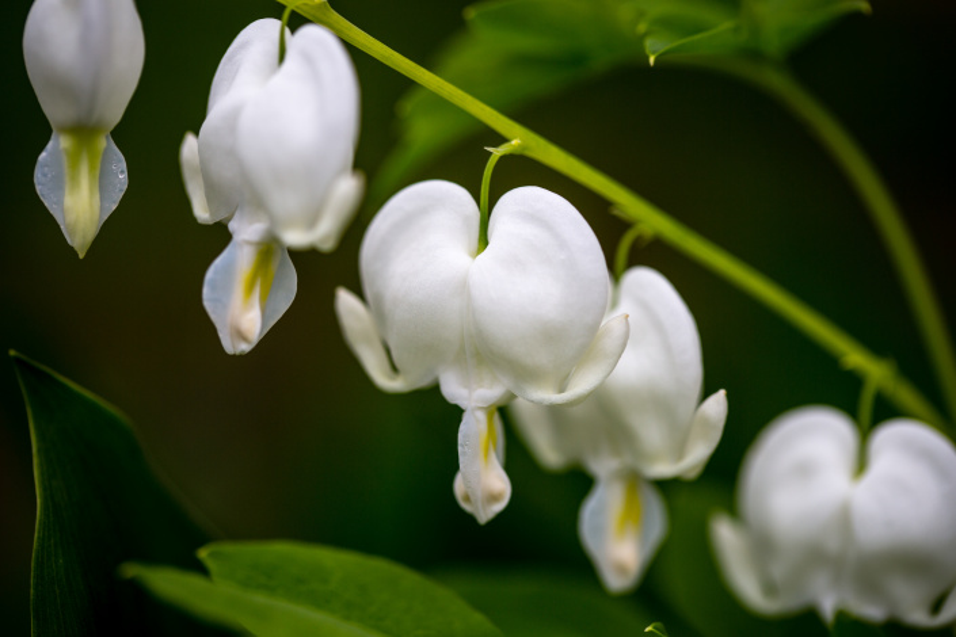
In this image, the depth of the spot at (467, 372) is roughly 12 cm.
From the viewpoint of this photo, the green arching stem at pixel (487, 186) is 12 cm away.
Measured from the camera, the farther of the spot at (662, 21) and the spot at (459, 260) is the spot at (662, 21).
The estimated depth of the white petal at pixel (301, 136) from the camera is 11 cm.
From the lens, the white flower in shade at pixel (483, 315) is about 12 cm away.
